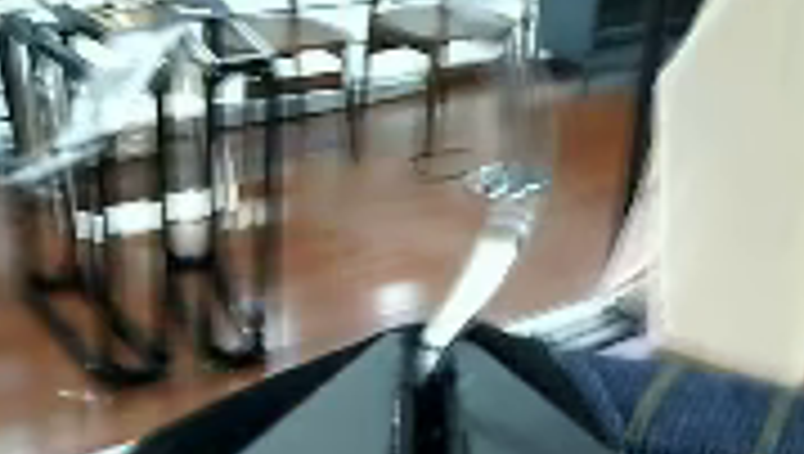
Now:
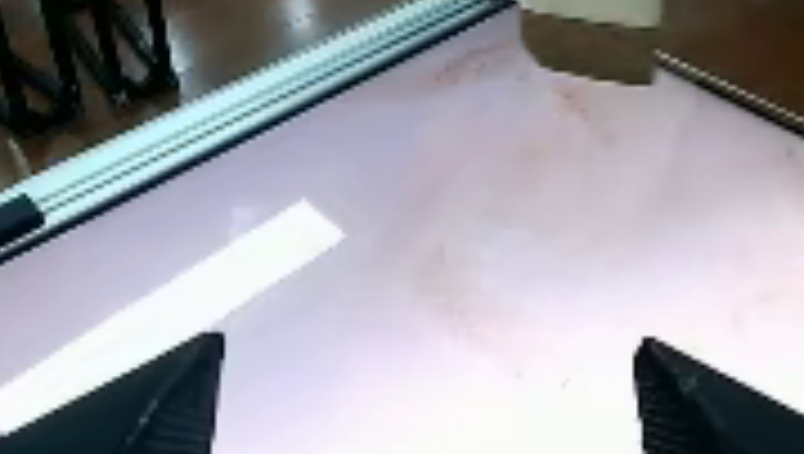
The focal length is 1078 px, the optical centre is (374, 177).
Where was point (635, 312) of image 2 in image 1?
out of view
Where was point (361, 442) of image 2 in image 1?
out of view
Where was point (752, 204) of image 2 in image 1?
out of view
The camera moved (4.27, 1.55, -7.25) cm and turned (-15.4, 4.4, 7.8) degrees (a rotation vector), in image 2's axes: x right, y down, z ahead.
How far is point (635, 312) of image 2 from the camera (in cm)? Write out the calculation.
Same point in image 1: out of view, so can't triangulate
Estimated depth ≈ 93.0 cm
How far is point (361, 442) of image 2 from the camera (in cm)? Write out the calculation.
Same point in image 1: out of view, so can't triangulate
Estimated depth ≈ 83.1 cm
